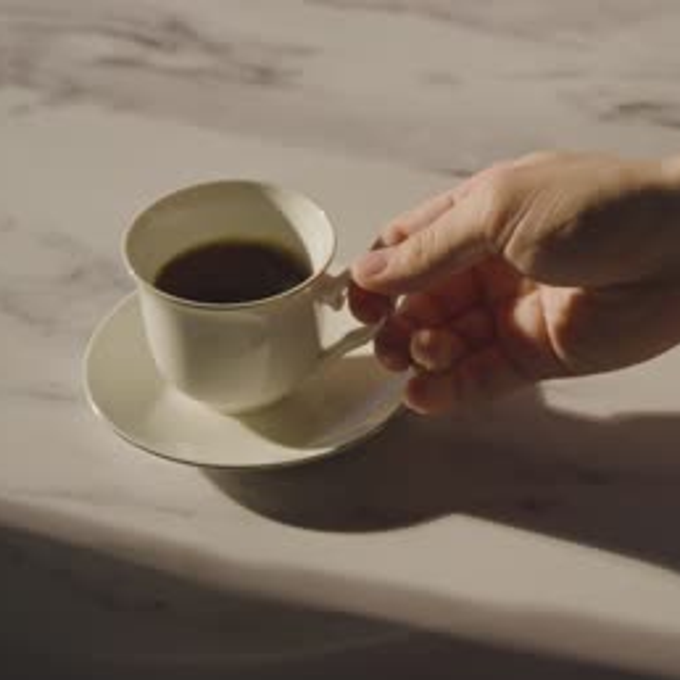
Euclidean distance the black coffee in cup at (233, 272) to the white ceramic cup at (238, 330) = 5.4 centimeters
dist the white saucer at (230, 436) to the surface at (93, 457) = 5.9 centimeters
the white saucer at (230, 436) distance from viewpoint = 83.5 centimeters
dist the surface at (610, 85) to the cup rim at (227, 307) = 31.4 centimeters
farther object (the surface at (610, 85) | the white ceramic cup at (238, 330)) = the surface at (610, 85)
